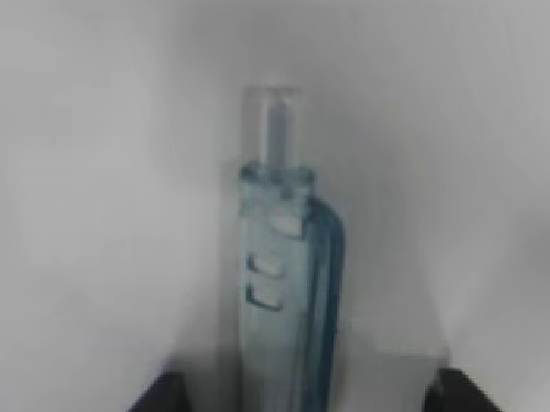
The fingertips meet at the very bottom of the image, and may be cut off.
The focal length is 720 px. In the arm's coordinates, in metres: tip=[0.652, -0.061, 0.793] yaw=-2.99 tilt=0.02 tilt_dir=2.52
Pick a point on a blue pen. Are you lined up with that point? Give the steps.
Blue pen: pixel (275, 403)
Spot straight below the gripper: (302, 392)
Error right in the picture ≈ -0.004 m
Error up in the picture ≈ 0.006 m
Picture right, in the arm's axes = (cos(yaw), sin(yaw)) = (cos(-2.99), sin(-2.99)) = (-0.989, -0.151)
Picture up, in the arm's axes = (-sin(yaw), cos(yaw)) = (0.151, -0.989)
Move = error right × picture right + error up × picture up = -0.004 × (-0.989, -0.151) + 0.006 × (0.151, -0.989) = (0.005, -0.005) m
Target = tip + move = (0.652, -0.061) + (0.005, -0.005) = (0.657, -0.066) m
Distance to move = √(0.005² + (-0.005)²) = 0.007 m
Lined up (within 0.02 m)? 0.007 < 0.02, so yes
